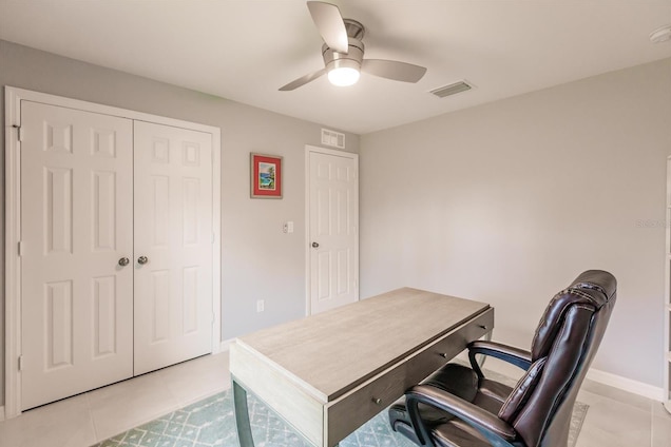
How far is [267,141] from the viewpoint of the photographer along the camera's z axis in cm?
319

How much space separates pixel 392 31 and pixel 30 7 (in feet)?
6.37

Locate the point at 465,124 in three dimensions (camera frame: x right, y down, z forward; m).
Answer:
(1.33, -1.01, 3.10)

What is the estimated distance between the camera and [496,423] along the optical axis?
1035 mm

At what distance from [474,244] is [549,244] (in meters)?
0.64

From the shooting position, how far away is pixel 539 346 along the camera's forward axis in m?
1.07

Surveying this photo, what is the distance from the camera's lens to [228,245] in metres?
2.92

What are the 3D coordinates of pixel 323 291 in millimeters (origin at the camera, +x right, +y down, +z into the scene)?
(-148, 838, 3772)

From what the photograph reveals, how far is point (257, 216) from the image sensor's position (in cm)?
313

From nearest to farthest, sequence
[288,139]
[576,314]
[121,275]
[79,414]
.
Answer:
1. [576,314]
2. [79,414]
3. [121,275]
4. [288,139]

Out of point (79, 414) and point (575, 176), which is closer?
point (79, 414)

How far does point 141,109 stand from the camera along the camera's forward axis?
2402 mm

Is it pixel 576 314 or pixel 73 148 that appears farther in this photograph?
pixel 73 148

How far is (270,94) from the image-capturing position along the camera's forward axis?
2754 mm

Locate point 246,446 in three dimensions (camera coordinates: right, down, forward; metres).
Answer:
(-0.45, 1.13, 1.55)

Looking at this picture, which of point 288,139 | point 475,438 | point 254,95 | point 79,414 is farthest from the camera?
point 288,139

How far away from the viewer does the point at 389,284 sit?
3.88 metres

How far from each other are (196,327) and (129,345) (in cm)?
51

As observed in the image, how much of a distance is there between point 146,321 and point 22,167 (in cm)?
134

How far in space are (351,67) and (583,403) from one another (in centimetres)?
271

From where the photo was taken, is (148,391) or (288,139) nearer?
(148,391)

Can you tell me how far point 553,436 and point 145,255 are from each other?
8.90ft

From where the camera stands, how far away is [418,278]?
3.55 meters
